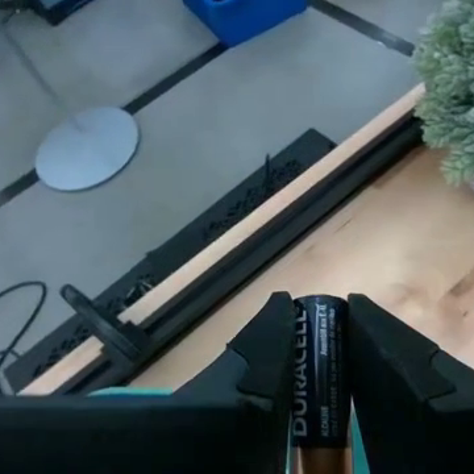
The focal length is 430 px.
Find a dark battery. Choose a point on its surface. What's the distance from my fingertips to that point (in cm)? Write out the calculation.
Where the fingertips would meet: at (321, 315), depth ≈ 11.0 cm
Dark battery: at (319, 375), depth ≈ 9.1 cm
Forward = object depth - fingertip depth = 9.1 - 11.0 = -1.9 cm
Right of the fingertips ≈ -0.2 cm
Down from the fingertips ≈ 1.0 cm
Total distance = √(forward² + right² + down²) = √((-1.9)² + (-0.2)² + 1.0²) = 2.2 cm
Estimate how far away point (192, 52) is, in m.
1.82
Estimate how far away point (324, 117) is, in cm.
149.9
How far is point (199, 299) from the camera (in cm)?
27.7
